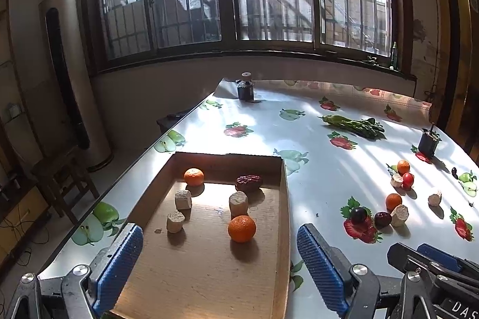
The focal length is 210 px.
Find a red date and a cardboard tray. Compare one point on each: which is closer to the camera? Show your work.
Red date: pixel (249, 181), depth: about 32.8 cm
Cardboard tray: pixel (282, 244), depth: about 24.4 cm
Depths: 24.4 < 32.8
Closer: cardboard tray
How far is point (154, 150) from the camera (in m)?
0.435
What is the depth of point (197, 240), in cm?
27.1
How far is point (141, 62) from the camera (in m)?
1.483
